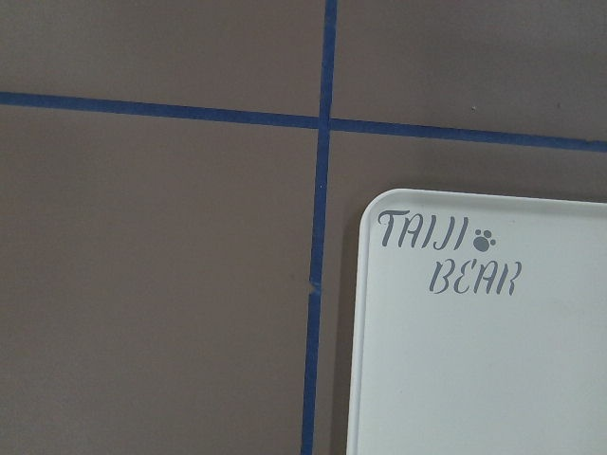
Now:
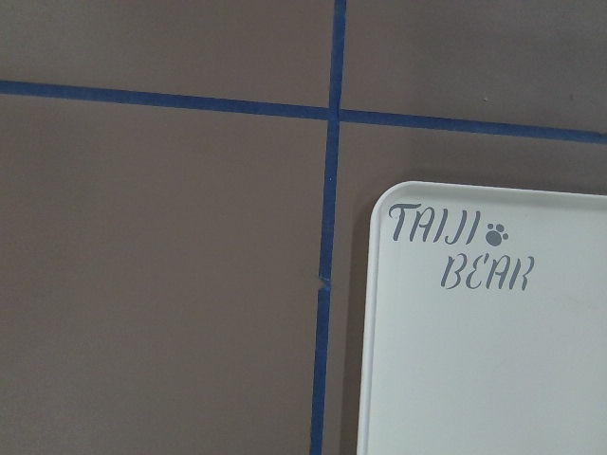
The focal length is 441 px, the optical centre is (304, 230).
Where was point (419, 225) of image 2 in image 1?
[408, 231]
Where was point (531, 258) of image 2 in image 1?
[519, 263]
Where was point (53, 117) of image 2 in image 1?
[52, 127]
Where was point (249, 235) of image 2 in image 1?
[242, 241]
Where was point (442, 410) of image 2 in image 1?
[430, 413]
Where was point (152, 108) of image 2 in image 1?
[147, 118]
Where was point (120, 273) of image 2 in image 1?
[117, 278]
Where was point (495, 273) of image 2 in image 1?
[483, 278]
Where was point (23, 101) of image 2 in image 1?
[22, 112]
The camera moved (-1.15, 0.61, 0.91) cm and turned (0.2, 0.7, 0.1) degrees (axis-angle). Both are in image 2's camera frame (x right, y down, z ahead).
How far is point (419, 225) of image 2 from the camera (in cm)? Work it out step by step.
Match in image 1: (408, 231)
Lens distortion: small
Corrected for the turn = (408, 231) rotated by (-0.2, -0.7, -0.1) degrees = (402, 232)
Parallax in x = 402 - 419 = -17 px
Pixels from centre = 402 - 304 = 98 px
Depth = (focal length × move right - pixels from centre × move ahead) / parallax = (441 × (-1.15) - 98 × 0.91) / (-17) = (-507.15 - 89.18) / (-17) = -596.33 / (-17) = 35.1 cm
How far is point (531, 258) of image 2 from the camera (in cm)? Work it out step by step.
Match in image 1: (519, 263)
Lens distortion: small
Corrected for the turn = (519, 263) rotated by (-0.2, -0.7, -0.1) degrees = (512, 264)
Parallax in x = 512 - 531 = -19 px
Pixels from centre = 512 - 304 = 208 px
Depth = (focal length × move right - pixels from centre × move ahead) / parallax = (441 × (-1.15) - 208 × 0.91) / (-19) = (-507.15 - 189.28) / (-19) = -696.43 / (-19) = 36.7 cm
